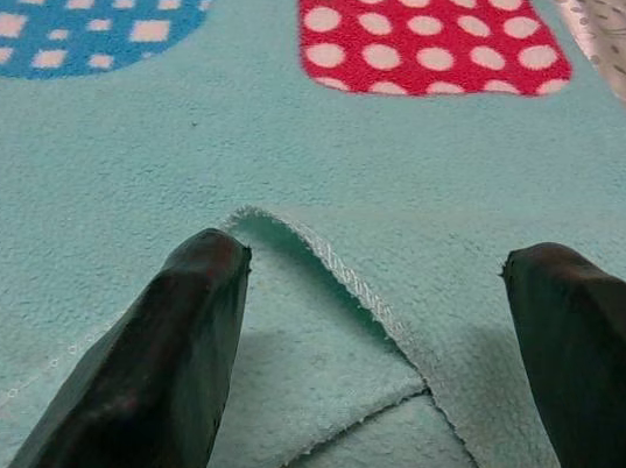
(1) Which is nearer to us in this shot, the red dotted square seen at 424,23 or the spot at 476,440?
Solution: the spot at 476,440
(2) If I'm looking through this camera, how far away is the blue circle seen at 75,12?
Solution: 21.1 cm
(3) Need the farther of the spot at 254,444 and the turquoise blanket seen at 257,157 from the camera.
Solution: the turquoise blanket seen at 257,157
